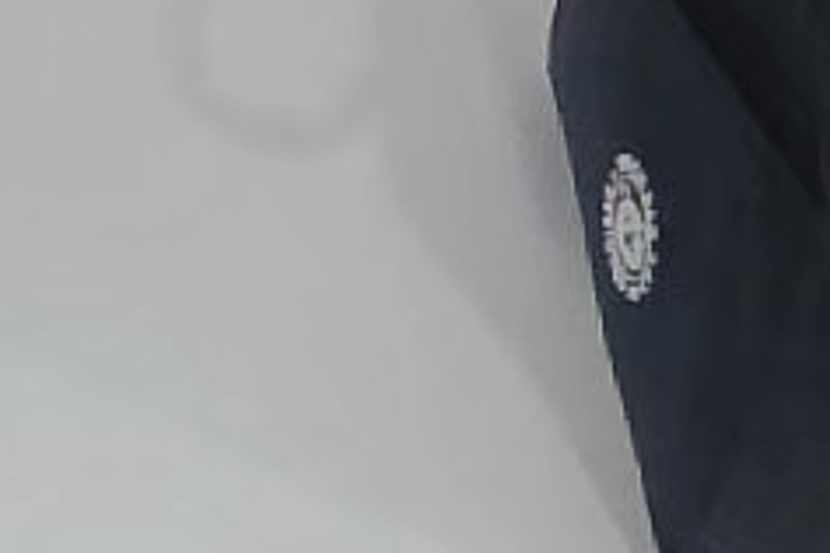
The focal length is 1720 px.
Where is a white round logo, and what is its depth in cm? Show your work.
Pixel: (625, 211)
Edges: (630, 155), (630, 299)
Apparent span = 299 − 155 = 144 px
Actual span ≈ 3.3 cm
Depth = focal length × actual span / apparent span = 1720 × 3.3 / 144 = 39.4 cm
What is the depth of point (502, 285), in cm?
48.7
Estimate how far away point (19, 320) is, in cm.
48.7
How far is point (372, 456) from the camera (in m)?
0.45
